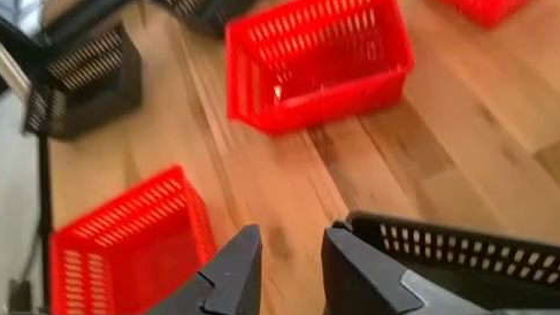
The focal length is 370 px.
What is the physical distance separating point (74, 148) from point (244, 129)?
24.9 centimetres

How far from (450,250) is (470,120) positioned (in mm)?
117

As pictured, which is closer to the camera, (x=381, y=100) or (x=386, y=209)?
(x=386, y=209)

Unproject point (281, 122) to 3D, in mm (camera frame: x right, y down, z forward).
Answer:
(0, -31, 340)

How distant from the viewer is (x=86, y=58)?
0.485 metres

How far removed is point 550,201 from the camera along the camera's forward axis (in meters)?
0.263

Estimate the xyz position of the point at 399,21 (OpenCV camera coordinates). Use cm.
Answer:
(9.3, -10.6, 30.1)

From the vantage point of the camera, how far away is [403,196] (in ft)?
0.982

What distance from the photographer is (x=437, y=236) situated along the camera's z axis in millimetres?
236

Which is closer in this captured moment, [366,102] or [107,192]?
[366,102]

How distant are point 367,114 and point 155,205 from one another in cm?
21.3

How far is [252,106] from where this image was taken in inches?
13.87

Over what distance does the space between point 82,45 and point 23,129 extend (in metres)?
0.131

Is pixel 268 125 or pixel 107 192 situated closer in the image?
pixel 268 125

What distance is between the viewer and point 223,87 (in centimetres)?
42.0

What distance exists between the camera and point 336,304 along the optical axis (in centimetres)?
8.9

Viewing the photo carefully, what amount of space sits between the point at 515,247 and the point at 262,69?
27.8 cm

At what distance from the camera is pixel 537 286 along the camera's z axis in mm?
244

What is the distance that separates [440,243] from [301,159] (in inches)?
5.63

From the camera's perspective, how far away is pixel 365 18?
365mm

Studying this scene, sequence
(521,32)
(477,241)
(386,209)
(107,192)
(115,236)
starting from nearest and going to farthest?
(477,241) → (386,209) → (521,32) → (115,236) → (107,192)

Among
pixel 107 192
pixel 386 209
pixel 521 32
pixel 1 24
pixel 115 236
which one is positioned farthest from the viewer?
pixel 1 24

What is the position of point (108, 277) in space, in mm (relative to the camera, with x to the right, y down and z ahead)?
(-173, 121, 360)
